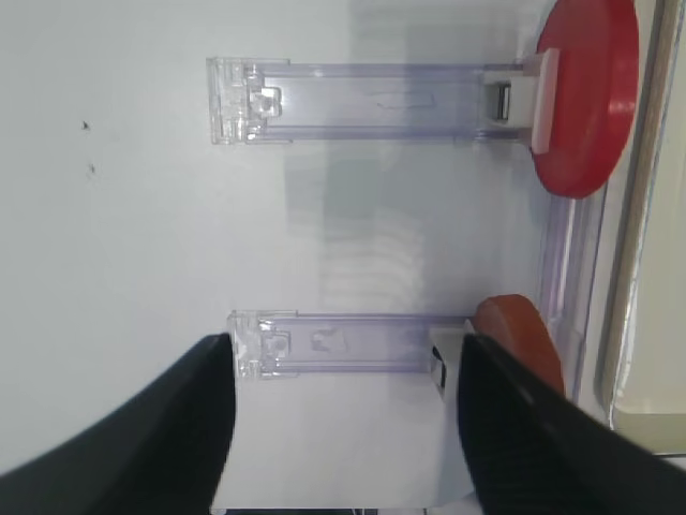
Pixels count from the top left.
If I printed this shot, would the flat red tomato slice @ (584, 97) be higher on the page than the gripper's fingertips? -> Yes.
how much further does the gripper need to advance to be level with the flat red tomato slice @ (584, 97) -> 8.6 centimeters or so.
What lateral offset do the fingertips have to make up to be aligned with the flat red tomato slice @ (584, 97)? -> Roughly 8.4 centimeters to the right.
